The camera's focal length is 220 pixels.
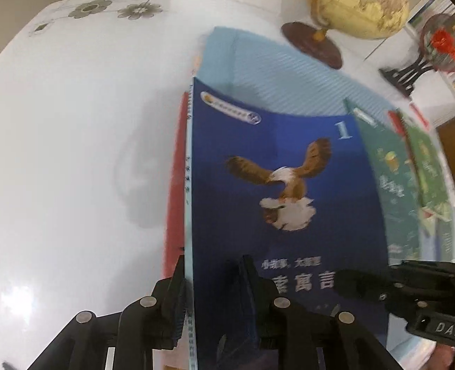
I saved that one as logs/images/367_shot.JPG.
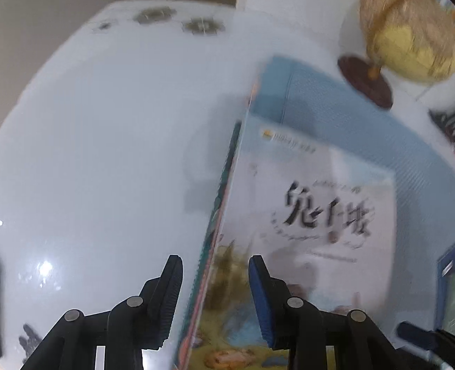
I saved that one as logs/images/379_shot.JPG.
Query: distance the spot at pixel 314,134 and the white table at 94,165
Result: roughly 0.246 m
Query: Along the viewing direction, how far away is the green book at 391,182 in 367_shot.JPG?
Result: roughly 0.238 m
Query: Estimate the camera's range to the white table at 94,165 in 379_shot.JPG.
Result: roughly 0.193 m
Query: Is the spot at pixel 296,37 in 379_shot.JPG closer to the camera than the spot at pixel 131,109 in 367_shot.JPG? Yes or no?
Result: no
